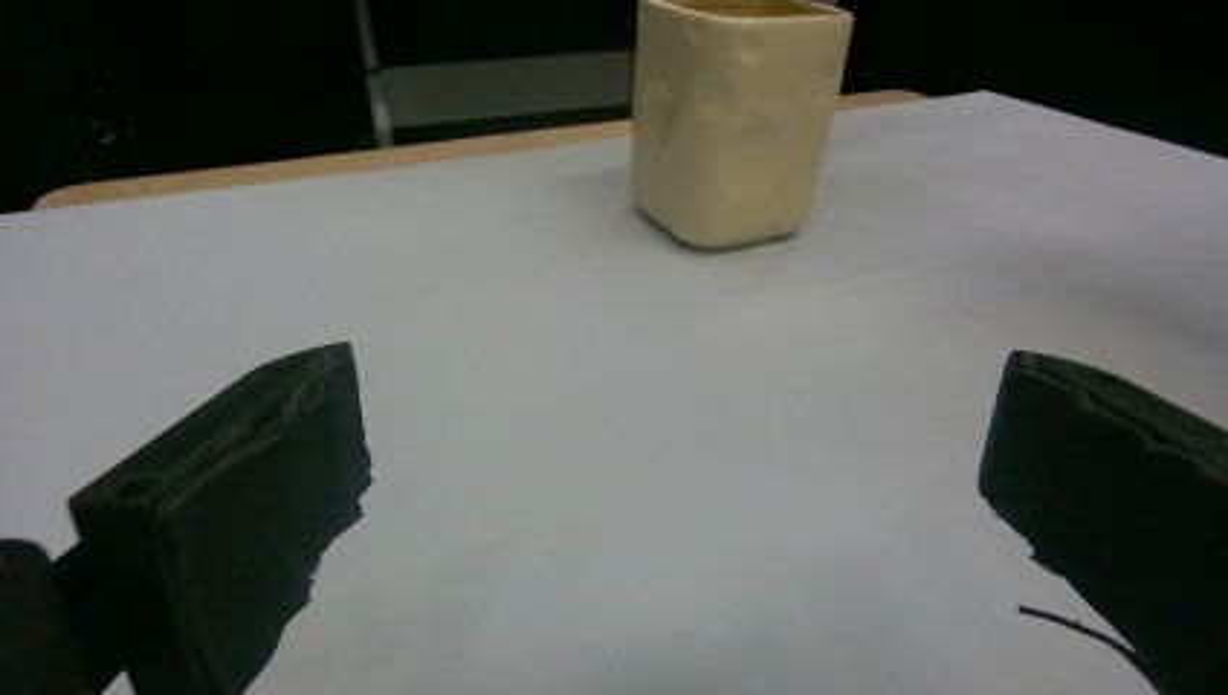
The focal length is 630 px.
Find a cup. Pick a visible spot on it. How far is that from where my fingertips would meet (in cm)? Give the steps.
Where the fingertips would meet: at (667, 390), depth ~ 11.4 cm
Cup: at (739, 59), depth ~ 26.8 cm
Ahead = object depth - fingertip depth = 26.8 - 11.4 = 15.4 cm
Right of the fingertips ~ 4.4 cm
Down from the fingertips ~ -13.1 cm
Total distance = sqrt(ahead**2 + right**2 + down**2) = sqrt(15.4**2 + 4.4**2 + (-13.1)**2) = 20.7 cm
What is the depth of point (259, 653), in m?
0.07
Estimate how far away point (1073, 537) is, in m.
0.07
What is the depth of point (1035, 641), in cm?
16.2
